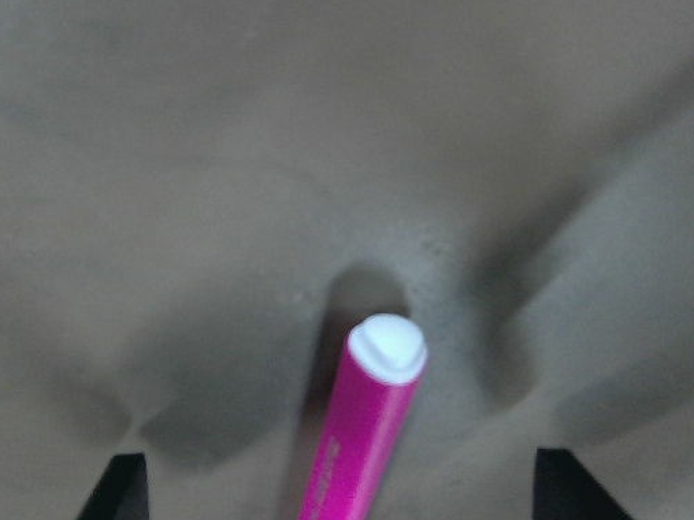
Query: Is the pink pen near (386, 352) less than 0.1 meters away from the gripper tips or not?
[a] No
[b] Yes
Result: [b]
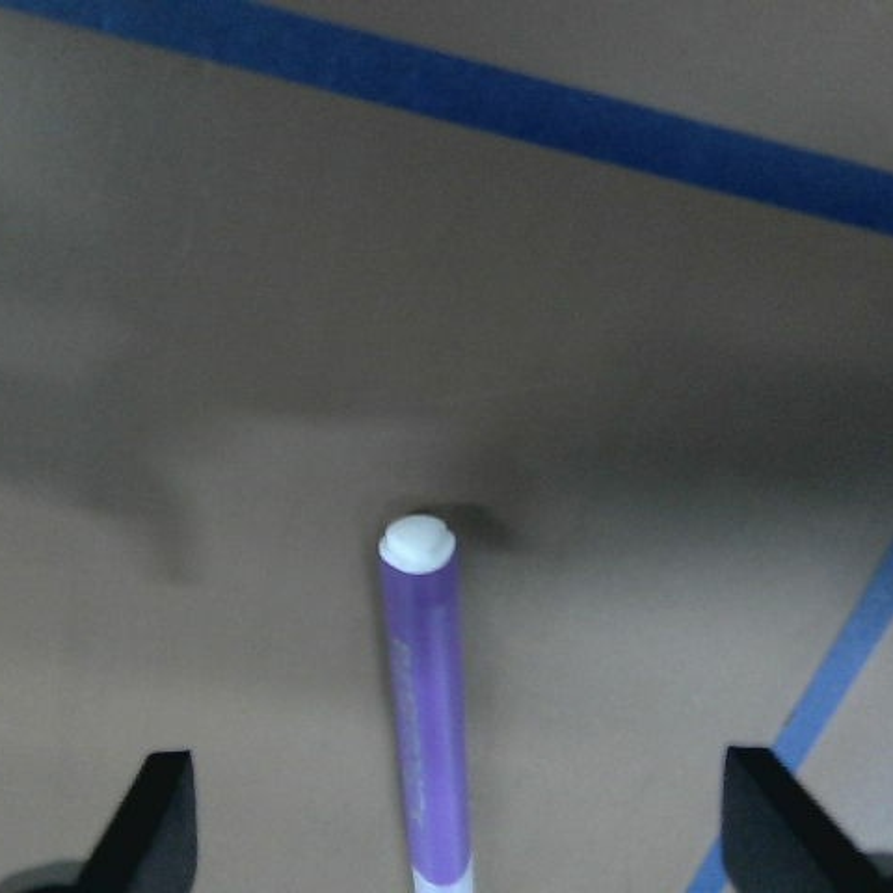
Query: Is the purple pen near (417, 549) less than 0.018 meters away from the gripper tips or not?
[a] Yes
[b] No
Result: [b]
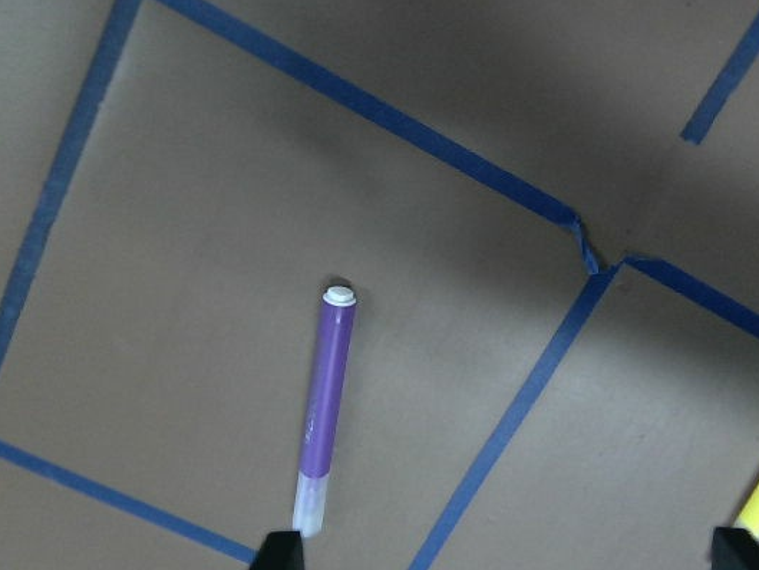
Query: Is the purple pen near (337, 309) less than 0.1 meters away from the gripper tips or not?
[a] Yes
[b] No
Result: [b]
